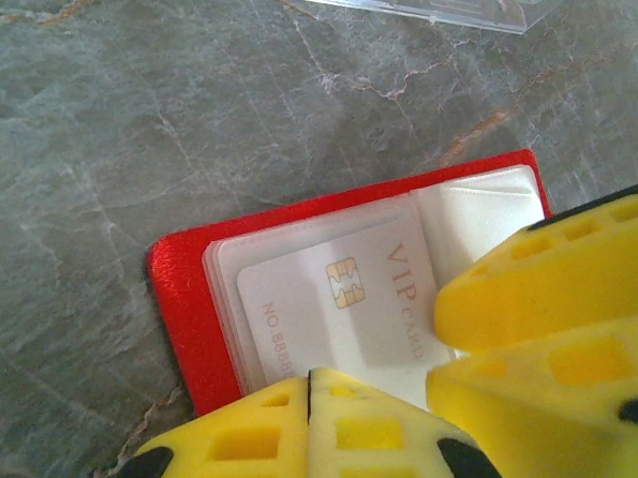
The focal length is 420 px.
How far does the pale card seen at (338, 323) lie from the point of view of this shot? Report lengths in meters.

about 0.103 meters

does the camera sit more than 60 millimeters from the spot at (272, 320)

yep

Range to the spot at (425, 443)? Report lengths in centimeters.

about 6.2 centimeters

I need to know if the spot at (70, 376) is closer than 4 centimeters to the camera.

nope

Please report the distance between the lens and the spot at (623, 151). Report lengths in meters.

about 0.229 meters

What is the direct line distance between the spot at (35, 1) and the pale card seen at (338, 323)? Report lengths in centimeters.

about 9.6 centimeters

